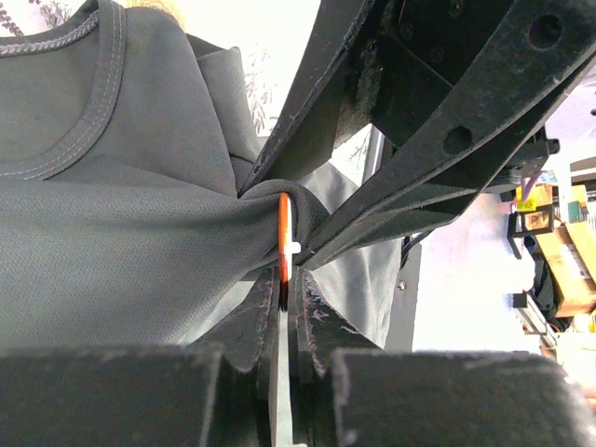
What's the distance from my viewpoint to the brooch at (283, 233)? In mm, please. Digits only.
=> 130
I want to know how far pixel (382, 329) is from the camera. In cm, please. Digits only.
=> 37.9
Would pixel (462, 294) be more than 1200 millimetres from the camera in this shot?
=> no
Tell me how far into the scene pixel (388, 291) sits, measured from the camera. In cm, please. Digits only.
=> 39.4
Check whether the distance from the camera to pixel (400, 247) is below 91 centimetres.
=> yes
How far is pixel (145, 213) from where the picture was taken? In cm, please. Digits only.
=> 16.6
